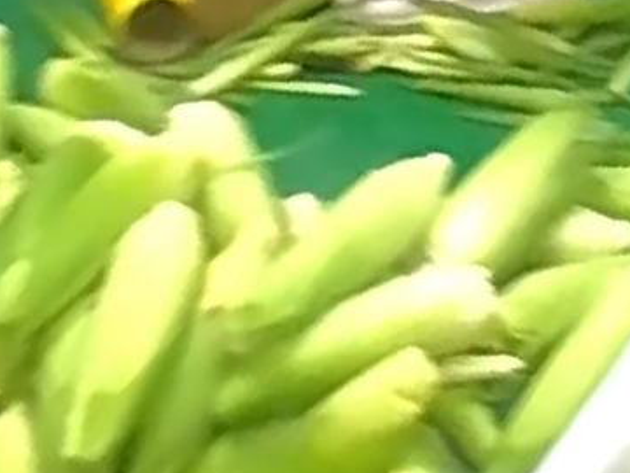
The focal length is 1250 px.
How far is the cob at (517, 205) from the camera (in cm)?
107.4
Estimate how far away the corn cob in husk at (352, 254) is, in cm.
99.7
